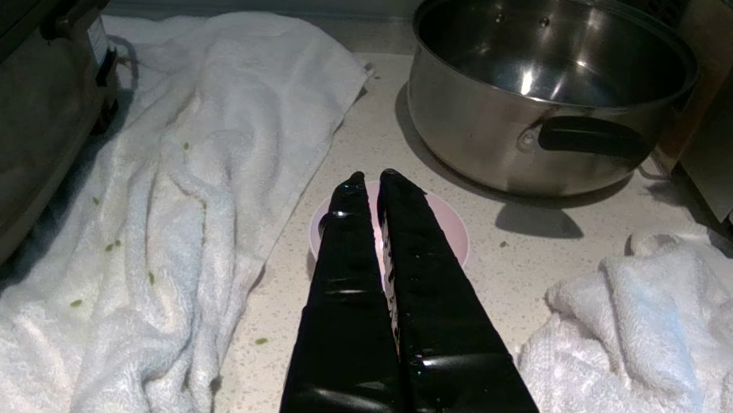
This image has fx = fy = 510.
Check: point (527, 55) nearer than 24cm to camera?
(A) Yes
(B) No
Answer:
B
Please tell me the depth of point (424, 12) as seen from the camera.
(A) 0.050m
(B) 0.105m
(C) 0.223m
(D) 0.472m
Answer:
D
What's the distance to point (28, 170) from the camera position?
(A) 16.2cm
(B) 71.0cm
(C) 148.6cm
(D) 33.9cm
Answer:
D
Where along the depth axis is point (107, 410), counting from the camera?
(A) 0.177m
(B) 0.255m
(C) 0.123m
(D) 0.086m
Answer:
B
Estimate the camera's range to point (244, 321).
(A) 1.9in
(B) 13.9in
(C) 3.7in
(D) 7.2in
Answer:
B
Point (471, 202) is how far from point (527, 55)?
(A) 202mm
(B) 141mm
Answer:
A
